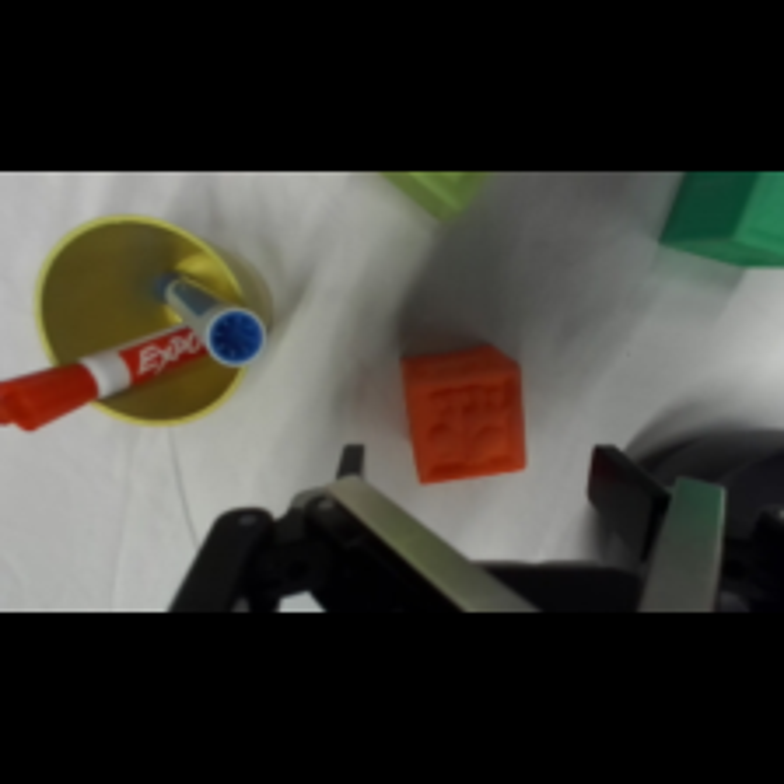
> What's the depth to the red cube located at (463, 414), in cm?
I'd say 21.0 cm.
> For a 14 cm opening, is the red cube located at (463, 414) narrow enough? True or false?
True
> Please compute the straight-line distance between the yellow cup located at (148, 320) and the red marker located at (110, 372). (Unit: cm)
Somewhere around 6.8 cm.
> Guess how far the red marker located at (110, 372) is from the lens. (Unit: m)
0.163 m, roughly.
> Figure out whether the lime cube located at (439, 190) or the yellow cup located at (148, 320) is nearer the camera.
the lime cube
